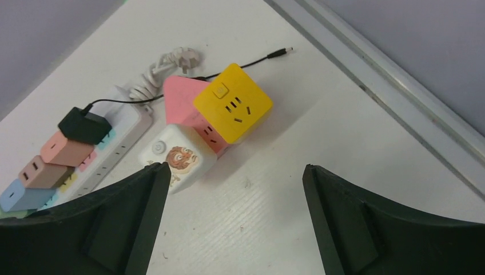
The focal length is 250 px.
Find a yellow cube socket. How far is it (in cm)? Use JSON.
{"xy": [233, 103], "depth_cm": 24.1}
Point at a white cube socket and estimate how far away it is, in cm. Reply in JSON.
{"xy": [177, 147], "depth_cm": 24.7}
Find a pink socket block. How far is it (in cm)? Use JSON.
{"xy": [63, 152], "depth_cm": 31.6}
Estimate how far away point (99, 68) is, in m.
0.42
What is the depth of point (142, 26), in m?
0.41
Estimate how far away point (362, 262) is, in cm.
7.9
